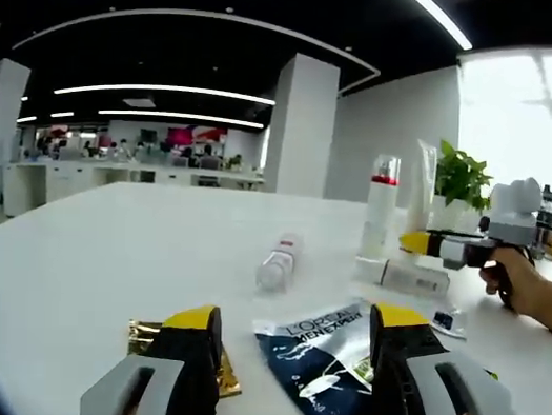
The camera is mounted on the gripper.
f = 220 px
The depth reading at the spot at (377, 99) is 10 ft.
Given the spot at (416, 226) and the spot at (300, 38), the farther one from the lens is the spot at (300, 38).
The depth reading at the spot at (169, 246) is 1 ft.
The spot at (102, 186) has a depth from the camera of 2 ft.
